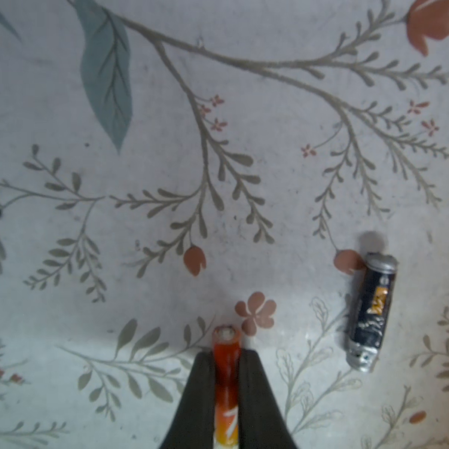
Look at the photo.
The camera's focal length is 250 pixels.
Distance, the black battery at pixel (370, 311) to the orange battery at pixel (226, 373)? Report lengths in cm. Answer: 5.5
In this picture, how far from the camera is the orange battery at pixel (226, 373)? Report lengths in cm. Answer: 9.0
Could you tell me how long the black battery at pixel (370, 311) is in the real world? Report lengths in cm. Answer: 4.3
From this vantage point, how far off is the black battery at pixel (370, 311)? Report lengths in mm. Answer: 89
